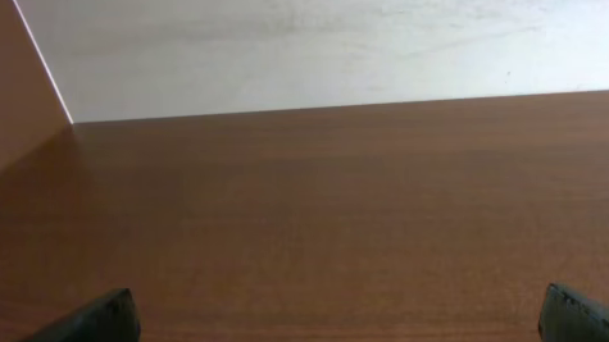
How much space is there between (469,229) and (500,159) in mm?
130

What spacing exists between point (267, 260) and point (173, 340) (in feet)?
0.318

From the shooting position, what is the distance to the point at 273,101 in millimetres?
663

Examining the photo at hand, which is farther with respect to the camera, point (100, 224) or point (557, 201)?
point (100, 224)

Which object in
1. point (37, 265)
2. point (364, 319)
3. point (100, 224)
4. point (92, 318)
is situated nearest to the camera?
point (92, 318)

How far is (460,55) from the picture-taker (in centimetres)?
56.6

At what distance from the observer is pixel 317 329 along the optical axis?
11.96 inches

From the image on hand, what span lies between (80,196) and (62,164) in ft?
0.401

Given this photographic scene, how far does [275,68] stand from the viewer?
633 mm

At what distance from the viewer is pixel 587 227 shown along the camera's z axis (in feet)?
1.104

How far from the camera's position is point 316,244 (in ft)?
1.258

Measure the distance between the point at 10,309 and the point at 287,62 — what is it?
17.13 inches

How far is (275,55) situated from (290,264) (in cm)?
36.1

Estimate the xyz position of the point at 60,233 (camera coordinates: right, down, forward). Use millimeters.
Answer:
(-259, 67, 471)

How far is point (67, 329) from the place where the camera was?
78 mm

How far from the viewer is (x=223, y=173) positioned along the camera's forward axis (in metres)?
0.523

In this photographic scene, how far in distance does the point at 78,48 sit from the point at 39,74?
0.274 feet

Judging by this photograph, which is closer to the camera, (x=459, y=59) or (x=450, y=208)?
(x=450, y=208)

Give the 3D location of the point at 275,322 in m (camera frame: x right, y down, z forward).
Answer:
(-0.021, 0.113, 0.317)

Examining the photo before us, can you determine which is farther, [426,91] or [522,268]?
[426,91]

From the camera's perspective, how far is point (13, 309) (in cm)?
38.2

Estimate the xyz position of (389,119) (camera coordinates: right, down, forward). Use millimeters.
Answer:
(120, -72, 575)

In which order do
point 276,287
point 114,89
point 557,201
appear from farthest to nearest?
point 114,89
point 557,201
point 276,287
